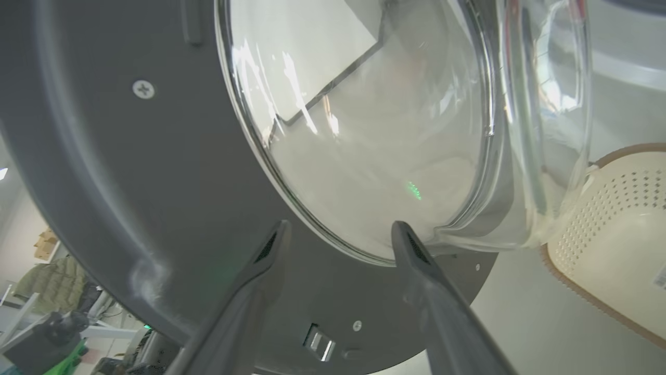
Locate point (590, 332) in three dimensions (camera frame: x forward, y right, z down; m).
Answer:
(0.398, 0.427, 0.204)

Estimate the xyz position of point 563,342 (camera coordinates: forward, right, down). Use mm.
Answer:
(418, 397, 229)

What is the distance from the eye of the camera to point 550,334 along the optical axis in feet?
1.43

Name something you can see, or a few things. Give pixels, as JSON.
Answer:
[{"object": "basket", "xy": [614, 224]}]

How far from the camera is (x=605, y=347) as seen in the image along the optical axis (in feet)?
1.23

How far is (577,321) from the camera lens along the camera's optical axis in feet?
1.37

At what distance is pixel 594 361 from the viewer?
1.232 feet

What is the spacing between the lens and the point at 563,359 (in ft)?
1.33

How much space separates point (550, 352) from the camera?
1.384 ft

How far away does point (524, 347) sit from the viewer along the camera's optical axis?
17.89 inches

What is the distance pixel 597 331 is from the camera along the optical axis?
391 millimetres
